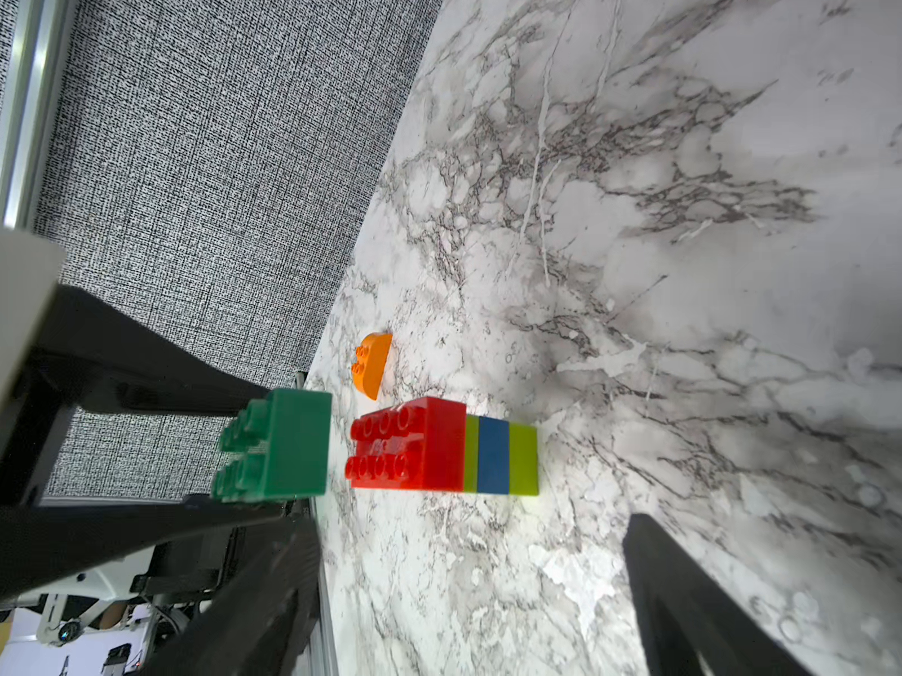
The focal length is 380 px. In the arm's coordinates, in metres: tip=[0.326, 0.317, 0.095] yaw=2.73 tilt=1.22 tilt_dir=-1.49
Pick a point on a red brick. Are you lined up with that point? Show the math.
Red brick: pixel (409, 445)
Where the gripper would land, going straight down: (650, 548)
Offset right in the picture ≈ -0.054 m
Offset up in the picture ≈ 0.034 m
Picture right, in the arm's axes = (cos(yaw), sin(yaw)) = (cos(2.73), sin(2.73)) = (-0.916, 0.400)
Picture up, in the arm's axes = (-sin(yaw), cos(yaw)) = (-0.400, -0.916)
Move = offset right × picture right + offset up × picture up = -0.054 × (-0.916, 0.400) + 0.034 × (-0.400, -0.916) = (0.036, -0.053) m
Goal = tip + move = (0.326, 0.317) + (0.036, -0.053) = (0.362, 0.264) m
Length of the move = √(0.036² + (-0.053)²) = 0.064 m
Lined up (within 0.02 m)? 0.064 ≥ 0.02, so no
